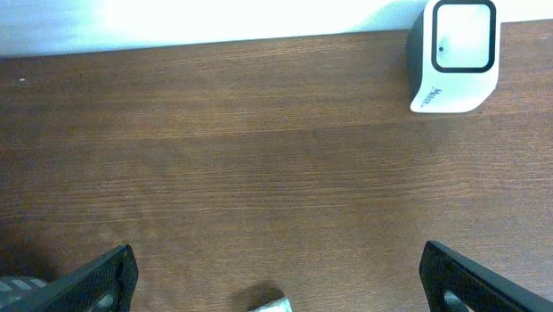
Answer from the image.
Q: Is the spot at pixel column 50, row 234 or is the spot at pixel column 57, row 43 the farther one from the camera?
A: spot at pixel column 57, row 43
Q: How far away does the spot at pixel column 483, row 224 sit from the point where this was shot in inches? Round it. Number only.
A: 14
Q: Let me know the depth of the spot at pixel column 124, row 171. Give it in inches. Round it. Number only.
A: 15
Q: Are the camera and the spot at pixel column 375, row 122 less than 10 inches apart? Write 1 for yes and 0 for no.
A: 0
